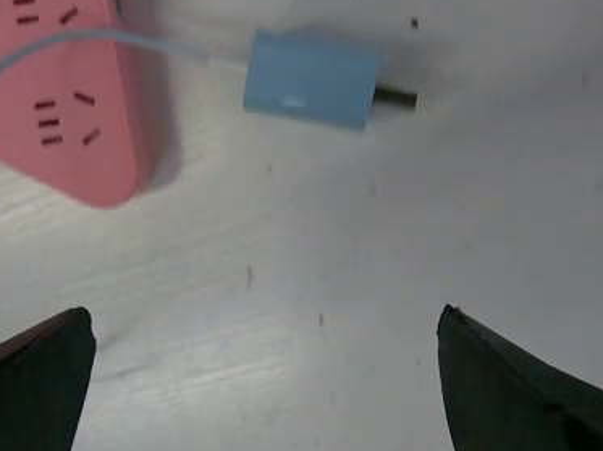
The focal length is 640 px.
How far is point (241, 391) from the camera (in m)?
0.28
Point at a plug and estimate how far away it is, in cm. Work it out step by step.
Position in the image: (306, 78)
Opposite edges: (325, 123), (340, 42)
Size in the image = sqrt((340 - 325)^2 + (123 - 42)^2) = 82 px
Real size: about 2.6 cm
Depth = focal length * real size / size in the image = 640 * 2.6 / 82 = 20.3 cm
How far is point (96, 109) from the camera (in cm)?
22.1
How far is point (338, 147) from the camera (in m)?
0.24
